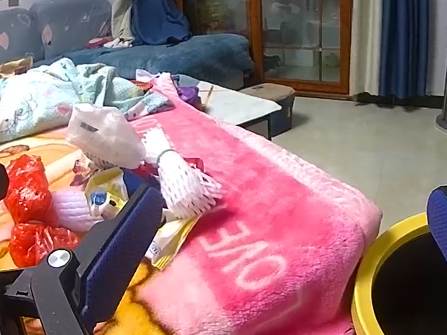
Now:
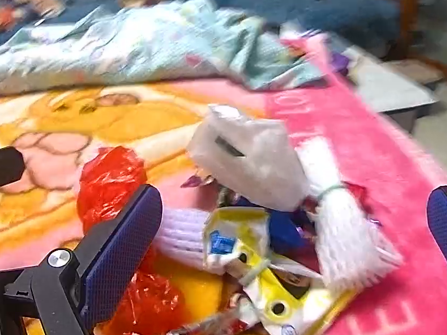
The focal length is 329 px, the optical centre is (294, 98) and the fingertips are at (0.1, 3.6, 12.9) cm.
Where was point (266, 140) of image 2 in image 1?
[111, 120]
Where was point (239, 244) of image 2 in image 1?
[108, 195]
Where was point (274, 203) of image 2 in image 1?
[123, 162]
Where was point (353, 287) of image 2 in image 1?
[192, 212]
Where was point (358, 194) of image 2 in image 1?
[193, 162]
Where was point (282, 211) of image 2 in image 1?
[130, 168]
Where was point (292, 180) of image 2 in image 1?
[132, 145]
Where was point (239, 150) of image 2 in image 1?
[94, 127]
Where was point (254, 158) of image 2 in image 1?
[104, 132]
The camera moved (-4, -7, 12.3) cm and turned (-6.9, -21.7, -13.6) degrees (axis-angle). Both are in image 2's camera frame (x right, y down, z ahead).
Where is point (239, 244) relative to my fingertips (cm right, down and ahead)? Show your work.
Same point in image 1: (108, 195)
Lens distortion: noticeable, but triangulation still works here
With the camera's turn undone = (108, 195) rotated by (6.9, 21.7, 13.6) degrees = (240, 118)
Disparity in y = 118 - 244 = -126 px
Pixels from centre = 118 - 98 = 20 px
Depth = (focal length * move down - pixels from centre * move ahead) / disparity = (329 * (-7) - 20 * 12.3) / (-126) = (-2303 - 246) / (-126) = -2549 / (-126) = 20.2 cm
Right of the camera ~ -3.7 cm
Down from the camera ~ 9.7 cm
Offset = (right, down, depth) - fingertips = (-3.7, 9.7, 20.2) - (0.1, 3.6, 12.9) = (-3.8, 6.1, 7.3) cm
Is that point where the fingertips would close? no
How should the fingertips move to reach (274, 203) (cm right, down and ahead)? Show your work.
Same point in image 1: (123, 162)
Lens distortion: noticeable, but triangulation still works here
With the camera's turn undone = (123, 162) rotated by (6.9, 21.7, 13.6) degrees = (256, 94)
Disparity in y = 94 - 203 = -109 px
Pixels from centre = 94 - 98 = -4 px
Depth = (focal length * move down - pixels from centre * move ahead) / disparity = (329 * (-7) - (-4) * 12.3) / (-109) = (-2303 - (-49.2)) / (-109) = -2253.8 / (-109) = 20.7 cm
Right of the camera ~ -1.3 cm
Down from the camera ~ 6.8 cm
Offset = (right, down, depth) - fingertips = (-1.3, 6.8, 20.7) - (0.1, 3.6, 12.9) = (-1.4, 3.2, 7.8) cm
Is that point where the fingertips would close? no
